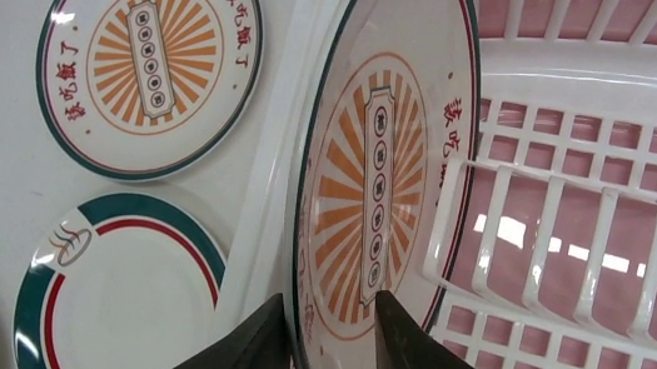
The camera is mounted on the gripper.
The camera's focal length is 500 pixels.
[request] Which side of the fingers is the plate @ (149, 56) on, and how far over? Report lengths in cm. Positive means right.
[reply] -14
